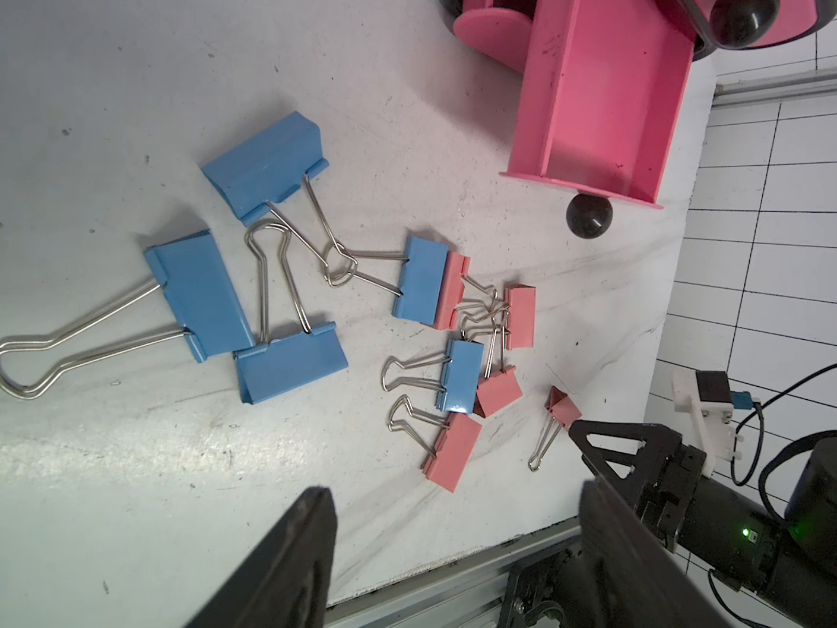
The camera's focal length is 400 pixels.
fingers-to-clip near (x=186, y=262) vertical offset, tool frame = 0.016m up
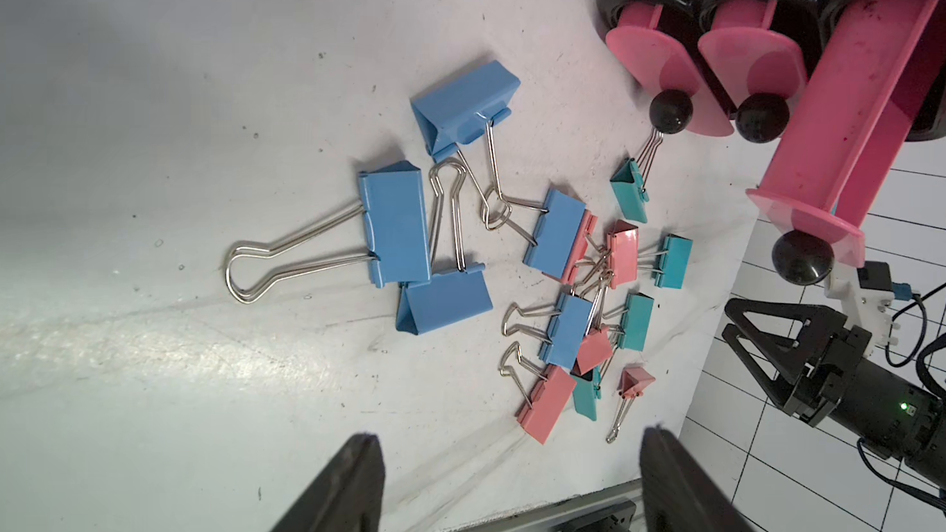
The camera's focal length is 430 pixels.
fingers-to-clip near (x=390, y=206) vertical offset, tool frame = 0.002m up
